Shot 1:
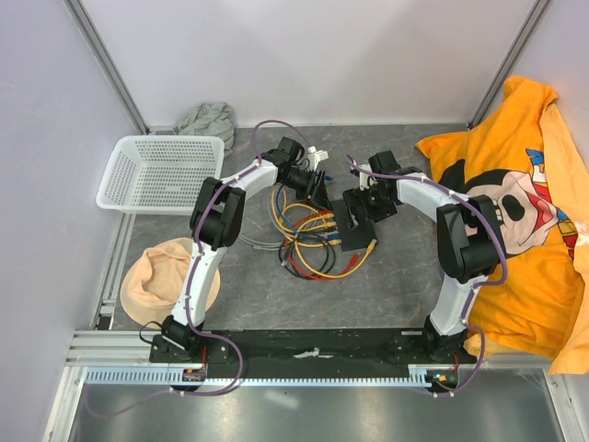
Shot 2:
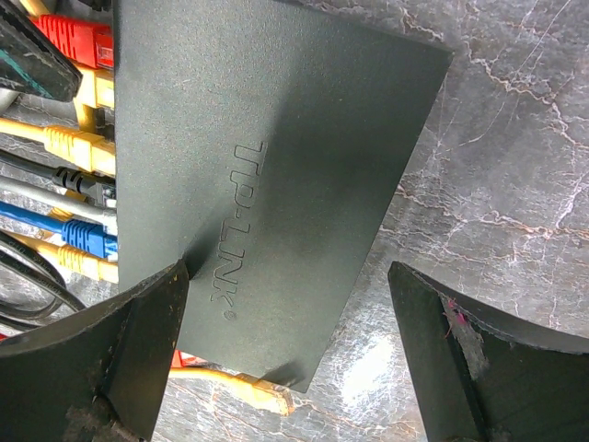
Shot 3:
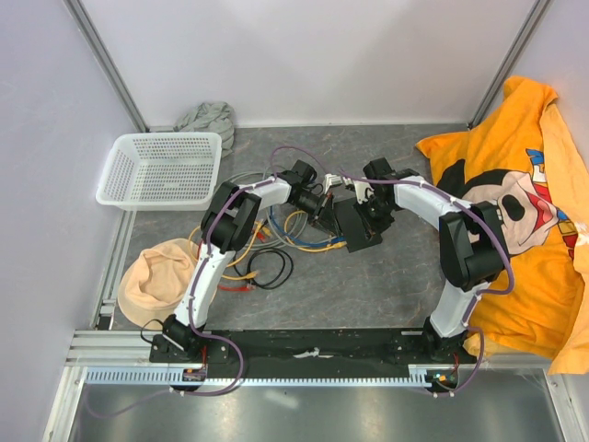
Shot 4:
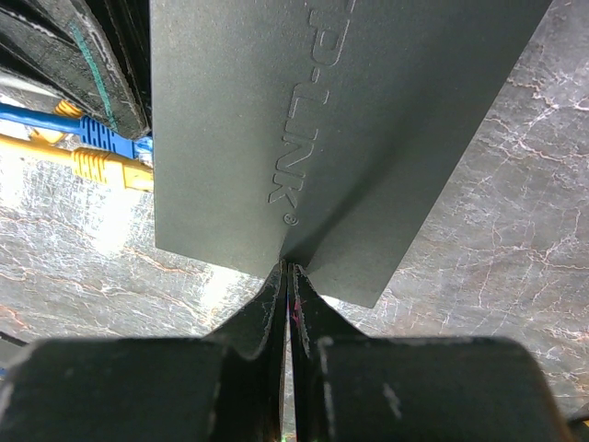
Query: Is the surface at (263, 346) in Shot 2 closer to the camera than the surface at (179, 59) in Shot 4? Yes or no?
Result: no
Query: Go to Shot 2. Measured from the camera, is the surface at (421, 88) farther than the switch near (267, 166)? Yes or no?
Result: no
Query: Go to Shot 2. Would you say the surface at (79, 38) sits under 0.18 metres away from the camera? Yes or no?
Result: yes
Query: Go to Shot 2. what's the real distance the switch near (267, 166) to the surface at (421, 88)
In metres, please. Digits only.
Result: 0.053
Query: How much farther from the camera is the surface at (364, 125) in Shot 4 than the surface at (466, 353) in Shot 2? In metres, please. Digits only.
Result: 0.024
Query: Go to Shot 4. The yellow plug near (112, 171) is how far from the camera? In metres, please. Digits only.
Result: 0.144
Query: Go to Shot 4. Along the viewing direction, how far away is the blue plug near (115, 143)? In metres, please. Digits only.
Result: 0.136
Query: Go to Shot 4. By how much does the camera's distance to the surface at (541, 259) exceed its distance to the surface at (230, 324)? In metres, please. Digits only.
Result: 0.072
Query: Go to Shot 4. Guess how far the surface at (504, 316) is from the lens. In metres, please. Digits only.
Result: 0.182
